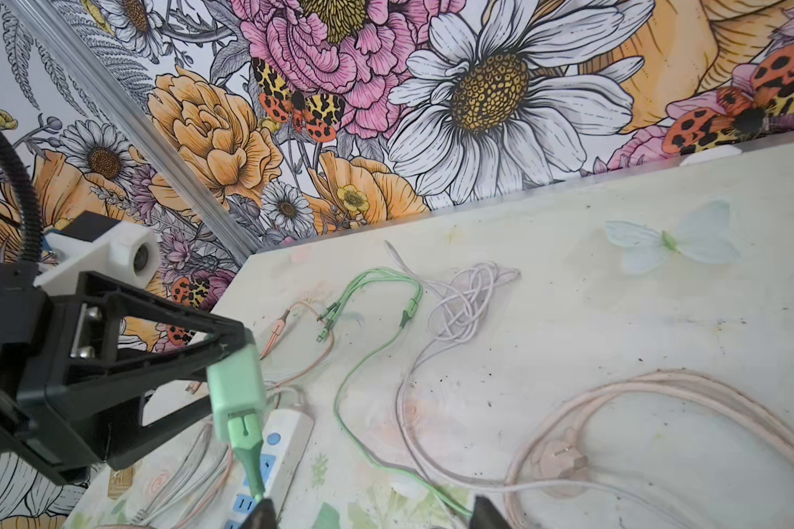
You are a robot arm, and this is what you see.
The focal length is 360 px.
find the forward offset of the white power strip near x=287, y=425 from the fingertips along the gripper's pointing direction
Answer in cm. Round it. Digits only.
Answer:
25
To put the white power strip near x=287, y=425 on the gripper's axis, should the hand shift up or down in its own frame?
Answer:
down
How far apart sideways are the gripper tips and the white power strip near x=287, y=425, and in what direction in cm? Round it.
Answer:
9 left
